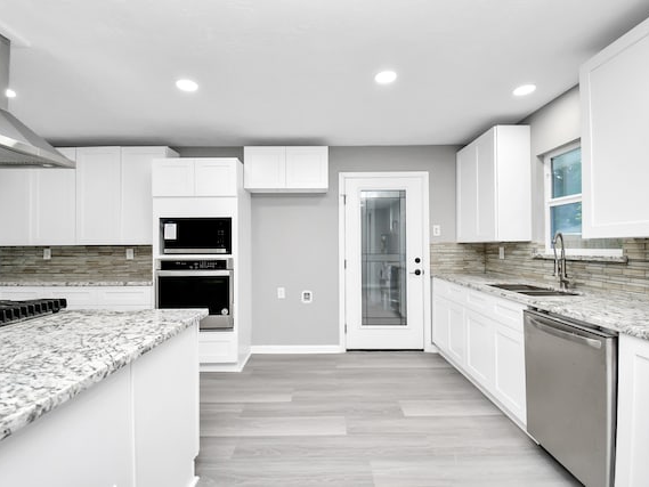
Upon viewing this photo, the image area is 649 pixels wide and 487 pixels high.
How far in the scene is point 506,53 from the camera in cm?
209

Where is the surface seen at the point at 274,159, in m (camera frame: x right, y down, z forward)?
(-0.52, -0.87, 3.58)

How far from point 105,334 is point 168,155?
276cm

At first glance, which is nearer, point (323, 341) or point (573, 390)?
point (573, 390)

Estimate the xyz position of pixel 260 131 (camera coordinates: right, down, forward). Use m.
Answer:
(-0.62, -1.08, 3.37)

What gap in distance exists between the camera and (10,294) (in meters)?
3.32

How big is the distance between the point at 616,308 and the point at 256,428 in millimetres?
2154

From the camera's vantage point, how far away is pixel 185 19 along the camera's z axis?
1.72 m

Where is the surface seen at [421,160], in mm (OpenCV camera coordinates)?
(1082, -934, 3944)

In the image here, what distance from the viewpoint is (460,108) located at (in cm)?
294

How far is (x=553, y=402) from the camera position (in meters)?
1.83

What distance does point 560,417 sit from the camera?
178 cm

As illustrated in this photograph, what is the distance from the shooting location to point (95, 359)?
0.97 m

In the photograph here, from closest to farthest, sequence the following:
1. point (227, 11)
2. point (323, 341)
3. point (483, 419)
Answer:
point (227, 11) < point (483, 419) < point (323, 341)

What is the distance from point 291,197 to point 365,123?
116 centimetres

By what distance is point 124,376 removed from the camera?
1115 mm

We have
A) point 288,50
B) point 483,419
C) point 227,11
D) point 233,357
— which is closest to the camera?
point 227,11

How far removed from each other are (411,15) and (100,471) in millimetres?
2183

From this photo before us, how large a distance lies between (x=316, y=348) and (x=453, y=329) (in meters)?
1.46

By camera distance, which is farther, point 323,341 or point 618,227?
point 323,341

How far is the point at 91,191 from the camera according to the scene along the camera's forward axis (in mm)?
3486

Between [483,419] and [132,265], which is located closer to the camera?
[483,419]

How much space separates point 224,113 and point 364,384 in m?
2.58
